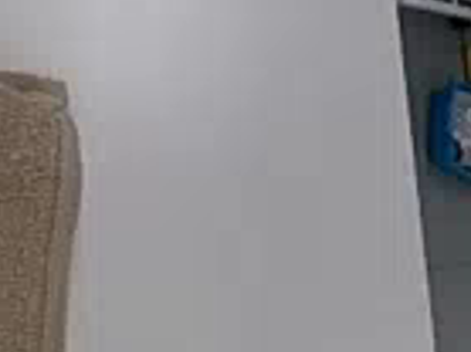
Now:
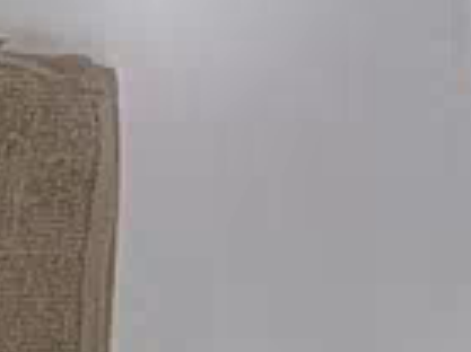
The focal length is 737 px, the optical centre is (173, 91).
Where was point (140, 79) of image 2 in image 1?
[92, 93]
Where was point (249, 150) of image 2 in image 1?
[193, 156]
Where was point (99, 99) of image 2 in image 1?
[55, 108]
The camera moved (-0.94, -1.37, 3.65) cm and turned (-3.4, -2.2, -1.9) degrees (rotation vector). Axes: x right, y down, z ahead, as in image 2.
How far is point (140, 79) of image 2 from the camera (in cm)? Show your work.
Match in image 1: (92, 93)
Lens distortion: small
With the camera's turn undone = (92, 93) rotated by (3.4, 2.2, 1.9) degrees = (121, 47)
Disparity in y = 47 - 79 = -32 px
Pixels from centre = 47 - 91 = -44 px
Depth = (focal length * move down - pixels from centre * move ahead) / disparity = (737 * (-1.37) - (-44) * 3.65) / (-32) = (-1009.69 - (-160.6)) / (-32) = -849.09 / (-32) = 26.5 cm
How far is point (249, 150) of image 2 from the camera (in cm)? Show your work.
Match in image 1: (193, 156)
Lens distortion: small
With the camera's turn undone = (193, 156) rotated by (3.4, 2.2, 1.9) degrees = (220, 113)
Disparity in y = 113 - 150 = -37 px
Pixels from centre = 113 - 91 = 22 px
Depth = (focal length * move down - pixels from centre * move ahead) / disparity = (737 * (-1.37) - 22 * 3.65) / (-37) = (-1009.69 - 80.3) / (-37) = -1089.99 / (-37) = 29.5 cm
